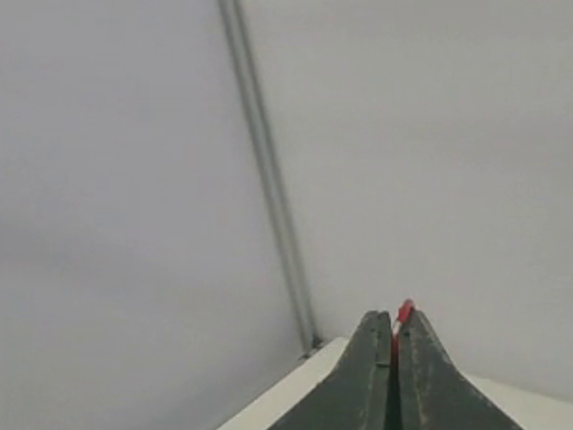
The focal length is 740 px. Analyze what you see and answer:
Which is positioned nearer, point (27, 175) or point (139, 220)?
point (27, 175)

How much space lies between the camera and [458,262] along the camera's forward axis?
1030 mm

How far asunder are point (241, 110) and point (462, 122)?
378mm

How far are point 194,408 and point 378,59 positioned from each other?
1.997 feet

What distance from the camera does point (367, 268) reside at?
1.174 metres

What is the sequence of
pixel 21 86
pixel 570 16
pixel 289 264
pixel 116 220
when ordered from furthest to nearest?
pixel 289 264 → pixel 116 220 → pixel 21 86 → pixel 570 16

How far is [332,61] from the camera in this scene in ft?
3.470

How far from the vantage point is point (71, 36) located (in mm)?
980

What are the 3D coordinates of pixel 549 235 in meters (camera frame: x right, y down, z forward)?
(0.333, 0.026, 0.903)

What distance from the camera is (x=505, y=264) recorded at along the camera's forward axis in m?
0.971

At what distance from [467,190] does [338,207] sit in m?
0.255

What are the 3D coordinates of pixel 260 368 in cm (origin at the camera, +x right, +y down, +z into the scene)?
(-4.1, 26.2, 127.4)

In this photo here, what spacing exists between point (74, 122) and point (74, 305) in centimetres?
24.2

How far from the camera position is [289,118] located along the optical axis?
3.835ft

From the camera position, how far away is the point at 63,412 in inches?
40.96

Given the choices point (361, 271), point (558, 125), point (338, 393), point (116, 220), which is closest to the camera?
point (338, 393)

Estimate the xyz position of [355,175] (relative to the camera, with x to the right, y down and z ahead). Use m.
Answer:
(0.105, -0.060, 1.113)

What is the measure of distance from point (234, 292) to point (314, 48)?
40.9 centimetres

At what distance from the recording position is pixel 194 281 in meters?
1.159

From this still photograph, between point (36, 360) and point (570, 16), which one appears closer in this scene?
point (570, 16)

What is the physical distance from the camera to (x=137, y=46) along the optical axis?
1043mm

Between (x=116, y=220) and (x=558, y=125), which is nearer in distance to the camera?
(x=558, y=125)

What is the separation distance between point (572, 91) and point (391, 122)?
10.96 inches
